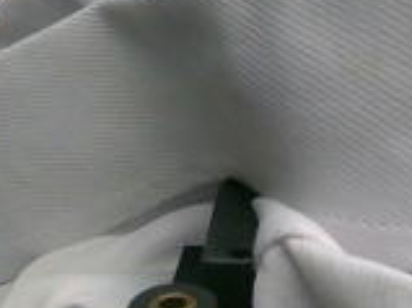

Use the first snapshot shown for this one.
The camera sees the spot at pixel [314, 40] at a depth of 8.0 centimeters.
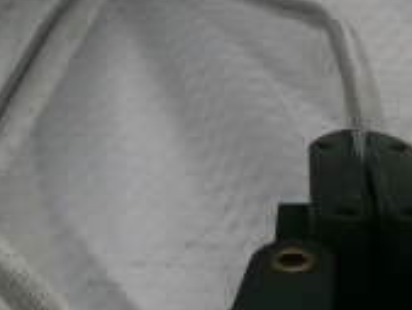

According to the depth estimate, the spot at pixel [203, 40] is 18.9 centimeters from the camera.
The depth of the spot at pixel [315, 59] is 17.5 centimeters.
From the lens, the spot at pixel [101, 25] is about 20.9 centimeters away.
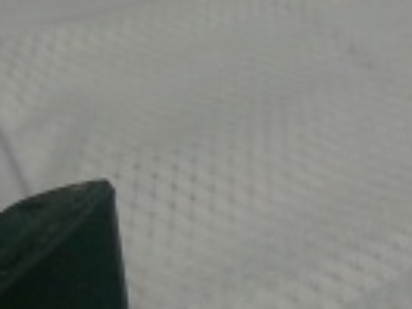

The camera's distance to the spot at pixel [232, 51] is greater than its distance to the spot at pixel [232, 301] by 9.8 centimeters.
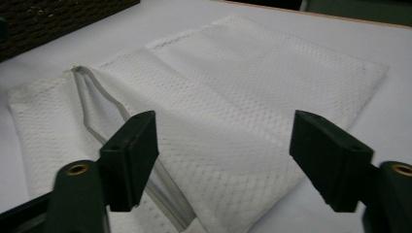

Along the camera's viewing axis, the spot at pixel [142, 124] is 8.8 centimeters out.
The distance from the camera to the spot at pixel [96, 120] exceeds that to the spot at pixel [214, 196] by 6.5 centimeters.
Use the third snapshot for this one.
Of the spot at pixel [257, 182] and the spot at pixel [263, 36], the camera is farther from the spot at pixel [263, 36].
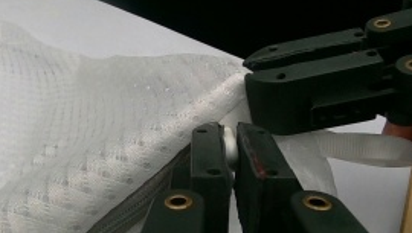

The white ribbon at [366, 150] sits 13.2 centimeters from the camera.
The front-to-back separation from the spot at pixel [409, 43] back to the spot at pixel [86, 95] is 12.0 centimeters.
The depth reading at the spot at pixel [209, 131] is 10.1 centimeters.
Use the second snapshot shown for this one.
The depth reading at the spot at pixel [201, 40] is 18.9 centimeters.
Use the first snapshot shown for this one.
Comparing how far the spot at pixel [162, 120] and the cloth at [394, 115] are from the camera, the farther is the spot at pixel [162, 120].
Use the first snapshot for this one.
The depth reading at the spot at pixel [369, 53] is 7.8 centimeters.
